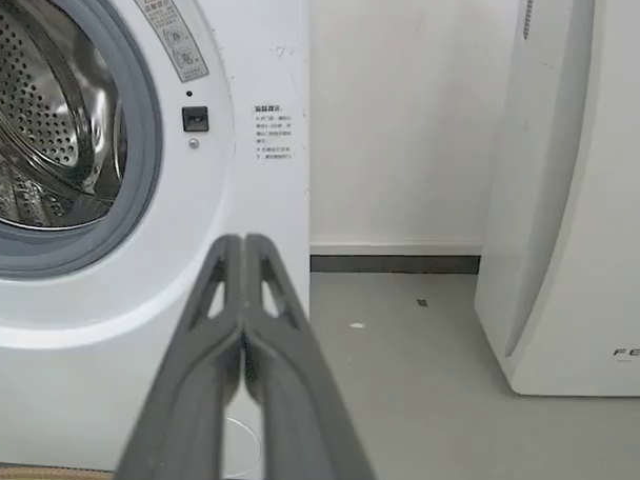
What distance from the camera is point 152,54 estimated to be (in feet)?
1.326

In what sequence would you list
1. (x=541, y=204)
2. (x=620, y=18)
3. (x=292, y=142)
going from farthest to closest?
(x=541, y=204), (x=620, y=18), (x=292, y=142)

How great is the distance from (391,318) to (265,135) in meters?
0.630

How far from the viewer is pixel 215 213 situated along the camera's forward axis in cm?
47.3

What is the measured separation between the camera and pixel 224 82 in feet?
1.358

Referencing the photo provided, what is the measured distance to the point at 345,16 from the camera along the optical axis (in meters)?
0.855

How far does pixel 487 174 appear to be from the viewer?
0.989 meters

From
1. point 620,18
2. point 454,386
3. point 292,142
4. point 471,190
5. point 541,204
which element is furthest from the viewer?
point 471,190

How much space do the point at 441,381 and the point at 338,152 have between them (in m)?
0.426

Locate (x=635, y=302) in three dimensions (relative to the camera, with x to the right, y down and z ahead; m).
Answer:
(0.386, 0.076, 0.709)

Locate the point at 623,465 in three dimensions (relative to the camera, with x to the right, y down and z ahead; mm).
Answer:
(379, 284, 723)

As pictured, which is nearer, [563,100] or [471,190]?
[563,100]

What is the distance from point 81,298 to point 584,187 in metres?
0.564

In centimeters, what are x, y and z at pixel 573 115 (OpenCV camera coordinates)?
(27.8, -14.0, 62.2)

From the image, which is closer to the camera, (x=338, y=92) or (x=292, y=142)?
(x=292, y=142)

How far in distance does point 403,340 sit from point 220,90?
0.633 m

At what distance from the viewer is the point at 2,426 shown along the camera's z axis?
0.591 m

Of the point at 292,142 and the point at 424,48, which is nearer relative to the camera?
the point at 292,142

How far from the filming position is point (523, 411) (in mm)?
800

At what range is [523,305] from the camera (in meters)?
0.771

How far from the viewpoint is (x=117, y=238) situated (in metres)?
0.483

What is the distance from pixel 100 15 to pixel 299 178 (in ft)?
0.684

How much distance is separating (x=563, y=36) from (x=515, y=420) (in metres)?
0.507
